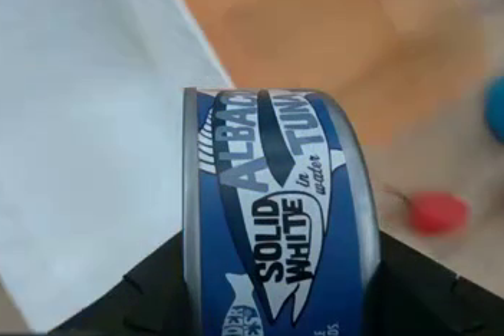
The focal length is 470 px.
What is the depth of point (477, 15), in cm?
44.3
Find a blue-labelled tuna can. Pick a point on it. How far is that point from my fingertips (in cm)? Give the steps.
Where the fingertips would meet: pixel (278, 236), depth ≈ 11.0 cm
Blue-labelled tuna can: pixel (280, 224), depth ≈ 7.7 cm
Forward = object depth - fingertip depth = 7.7 - 11.0 = -3.3 cm
Right of the fingertips ≈ -0.3 cm
Down from the fingertips ≈ -0.7 cm
Straight-line distance = √(forward² + right² + down²) = √((-3.3)² + (-0.3)² + (-0.7)²) = 3.4 cm
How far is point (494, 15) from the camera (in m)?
0.448
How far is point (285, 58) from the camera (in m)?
0.385
